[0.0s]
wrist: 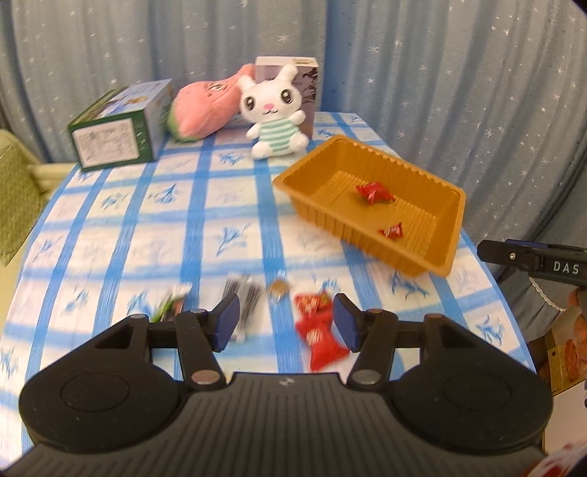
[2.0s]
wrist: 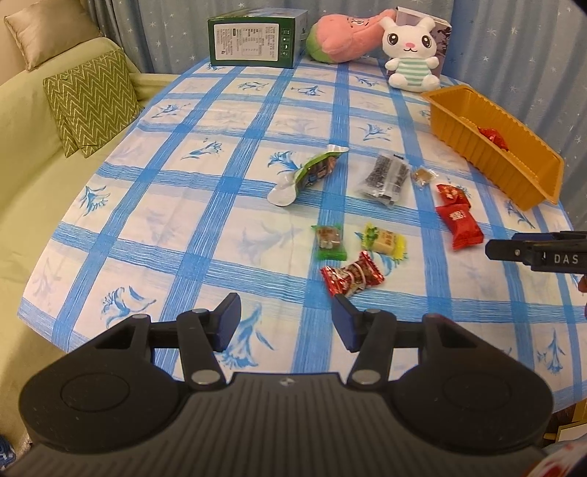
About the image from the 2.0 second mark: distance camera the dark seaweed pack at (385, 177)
The dark seaweed pack at (385, 177) sits about 11.8 inches away.
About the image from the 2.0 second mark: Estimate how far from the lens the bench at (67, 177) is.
The depth is 32.5 inches.
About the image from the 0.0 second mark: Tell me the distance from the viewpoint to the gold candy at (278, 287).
Maybe 13.4 inches.
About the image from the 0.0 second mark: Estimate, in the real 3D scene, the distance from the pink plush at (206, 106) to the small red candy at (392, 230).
That's roughly 18.0 inches.
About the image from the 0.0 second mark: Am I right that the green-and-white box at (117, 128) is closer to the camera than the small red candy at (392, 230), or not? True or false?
false
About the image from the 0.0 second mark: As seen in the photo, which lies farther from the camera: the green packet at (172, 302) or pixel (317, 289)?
Pixel (317, 289) is further.
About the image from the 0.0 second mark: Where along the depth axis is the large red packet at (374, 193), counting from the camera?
Around 17.5 inches.
